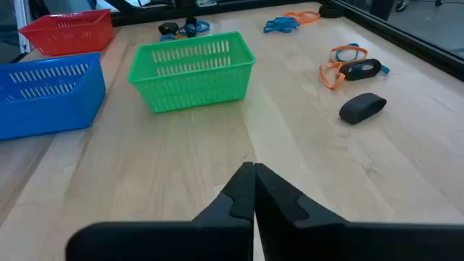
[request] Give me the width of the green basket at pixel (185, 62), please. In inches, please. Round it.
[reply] 6
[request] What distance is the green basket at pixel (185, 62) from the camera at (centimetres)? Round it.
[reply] 36
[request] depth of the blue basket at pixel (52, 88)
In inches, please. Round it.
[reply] 14
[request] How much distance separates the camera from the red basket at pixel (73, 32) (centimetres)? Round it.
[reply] 46
